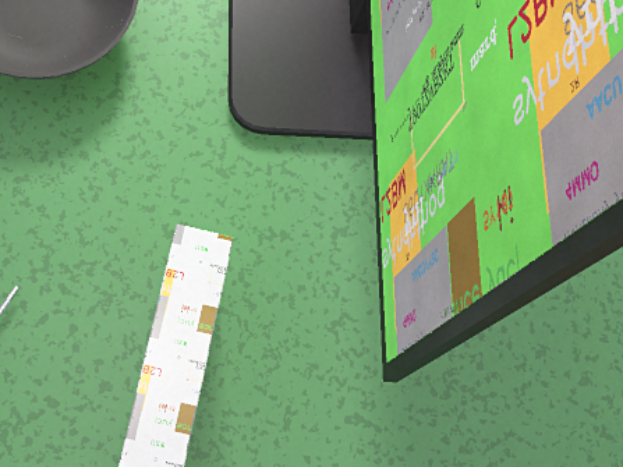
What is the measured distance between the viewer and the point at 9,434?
0.567 metres

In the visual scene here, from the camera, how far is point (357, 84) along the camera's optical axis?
683 millimetres

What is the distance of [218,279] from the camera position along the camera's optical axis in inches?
20.97

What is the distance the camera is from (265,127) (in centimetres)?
65.8

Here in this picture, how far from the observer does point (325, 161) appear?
66.9 centimetres

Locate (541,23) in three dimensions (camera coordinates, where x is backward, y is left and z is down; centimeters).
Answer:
(-34.1, -8.2, -7.5)

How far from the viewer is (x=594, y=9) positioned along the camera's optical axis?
303mm

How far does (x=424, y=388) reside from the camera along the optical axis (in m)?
0.629

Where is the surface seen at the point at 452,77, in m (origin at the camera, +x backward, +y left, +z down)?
(-0.434, -0.064, -0.072)

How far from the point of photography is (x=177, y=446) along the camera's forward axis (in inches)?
19.60

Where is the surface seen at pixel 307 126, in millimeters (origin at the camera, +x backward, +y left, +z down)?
(-665, 3, -77)

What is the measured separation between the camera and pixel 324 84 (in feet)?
2.224
